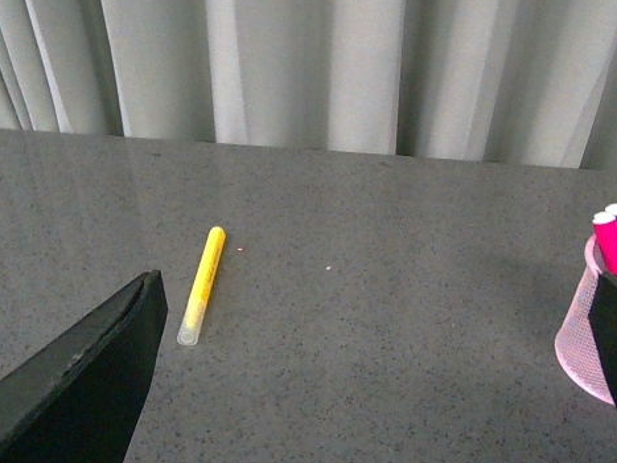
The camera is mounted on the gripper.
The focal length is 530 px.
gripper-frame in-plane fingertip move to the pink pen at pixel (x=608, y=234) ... right by 17.8 cm, down by 13.3 cm
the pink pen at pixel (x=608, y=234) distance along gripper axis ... 20.4 cm
